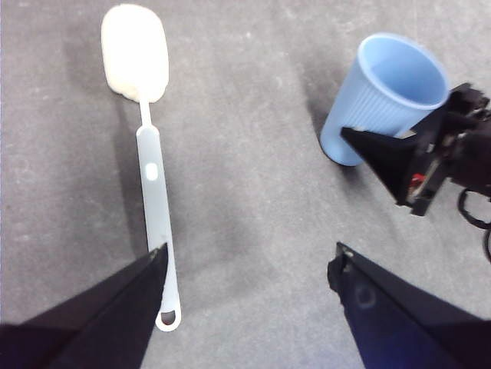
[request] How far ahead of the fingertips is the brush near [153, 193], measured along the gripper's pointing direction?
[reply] Close to 14.8 cm.
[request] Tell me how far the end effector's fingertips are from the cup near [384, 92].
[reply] Approximately 20.3 cm.
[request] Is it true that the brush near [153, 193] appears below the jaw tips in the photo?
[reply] No.
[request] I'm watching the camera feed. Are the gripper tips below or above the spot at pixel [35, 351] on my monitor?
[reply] The gripper tips appear above the spot at pixel [35, 351] in the photo.
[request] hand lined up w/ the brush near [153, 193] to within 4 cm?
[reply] No.
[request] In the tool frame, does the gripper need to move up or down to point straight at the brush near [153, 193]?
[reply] Go down.
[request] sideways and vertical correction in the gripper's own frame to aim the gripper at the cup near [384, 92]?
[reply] The gripper should go 10.5 cm right and 4.3 cm up.
